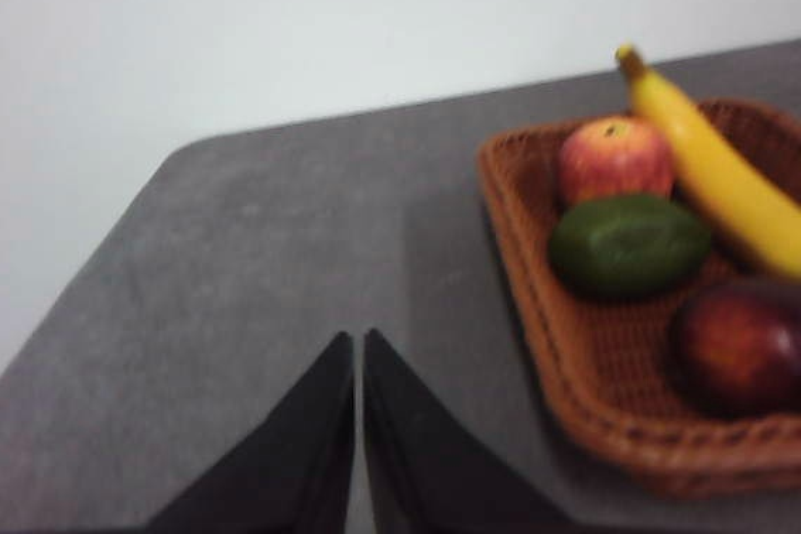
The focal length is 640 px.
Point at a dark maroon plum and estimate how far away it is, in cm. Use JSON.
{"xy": [738, 345], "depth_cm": 25.4}
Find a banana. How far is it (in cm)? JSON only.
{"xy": [716, 175], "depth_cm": 37.2}
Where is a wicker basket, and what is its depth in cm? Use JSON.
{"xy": [561, 366], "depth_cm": 25.0}
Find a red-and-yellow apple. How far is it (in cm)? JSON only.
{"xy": [616, 158], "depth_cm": 37.6}
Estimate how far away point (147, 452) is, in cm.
33.6
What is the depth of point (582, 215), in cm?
34.7
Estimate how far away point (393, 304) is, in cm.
40.9
